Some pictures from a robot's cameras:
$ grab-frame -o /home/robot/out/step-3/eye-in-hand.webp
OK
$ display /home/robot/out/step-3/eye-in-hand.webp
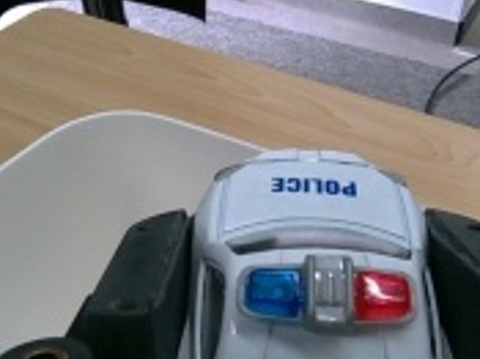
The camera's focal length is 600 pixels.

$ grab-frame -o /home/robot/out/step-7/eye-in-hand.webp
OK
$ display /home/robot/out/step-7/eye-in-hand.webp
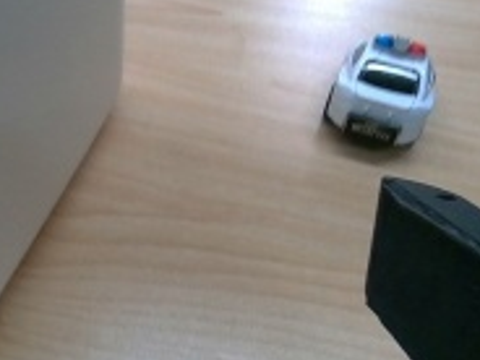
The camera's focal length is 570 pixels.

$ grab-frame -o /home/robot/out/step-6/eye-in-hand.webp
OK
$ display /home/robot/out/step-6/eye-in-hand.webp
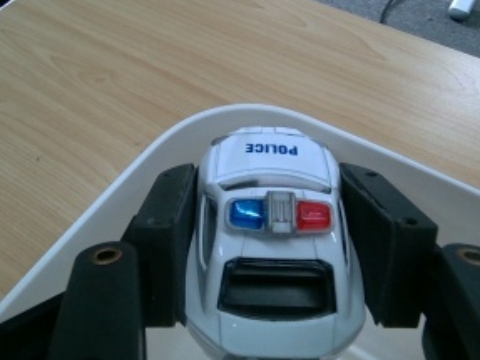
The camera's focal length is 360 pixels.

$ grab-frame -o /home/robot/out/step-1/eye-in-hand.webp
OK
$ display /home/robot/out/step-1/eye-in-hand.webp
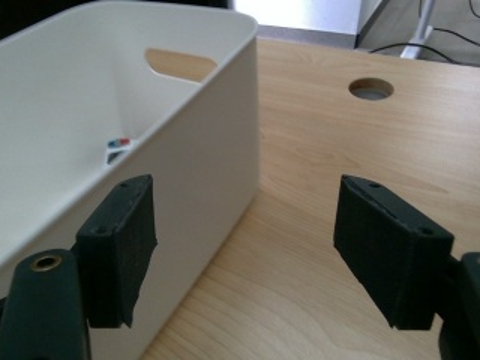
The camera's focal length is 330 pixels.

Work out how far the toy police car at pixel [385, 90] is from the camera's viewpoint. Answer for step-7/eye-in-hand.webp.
9.8 in
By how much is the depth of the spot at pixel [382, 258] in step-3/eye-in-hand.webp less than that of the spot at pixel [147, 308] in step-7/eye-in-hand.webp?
4.5 in
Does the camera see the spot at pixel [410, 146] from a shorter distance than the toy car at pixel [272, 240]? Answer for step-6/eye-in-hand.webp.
no
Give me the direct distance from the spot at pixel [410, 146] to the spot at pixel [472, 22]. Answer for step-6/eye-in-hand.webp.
55.1 in
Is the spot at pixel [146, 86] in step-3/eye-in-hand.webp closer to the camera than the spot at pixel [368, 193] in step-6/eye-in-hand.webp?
no
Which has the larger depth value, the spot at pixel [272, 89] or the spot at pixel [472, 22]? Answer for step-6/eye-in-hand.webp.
the spot at pixel [472, 22]
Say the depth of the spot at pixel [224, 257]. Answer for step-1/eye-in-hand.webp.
10.2 in
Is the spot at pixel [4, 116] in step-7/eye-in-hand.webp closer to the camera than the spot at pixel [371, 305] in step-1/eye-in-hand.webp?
yes
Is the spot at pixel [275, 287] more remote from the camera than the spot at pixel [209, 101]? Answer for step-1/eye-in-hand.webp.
yes
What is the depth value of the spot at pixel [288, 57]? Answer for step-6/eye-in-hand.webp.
13.3 in
